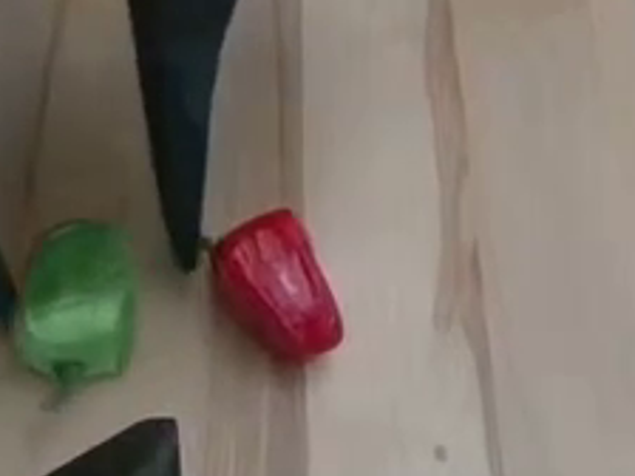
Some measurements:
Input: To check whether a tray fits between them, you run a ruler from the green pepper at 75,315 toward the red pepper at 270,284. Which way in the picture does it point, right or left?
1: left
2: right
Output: 2: right
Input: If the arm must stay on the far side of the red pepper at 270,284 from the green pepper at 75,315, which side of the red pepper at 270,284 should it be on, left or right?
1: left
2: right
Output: 2: right
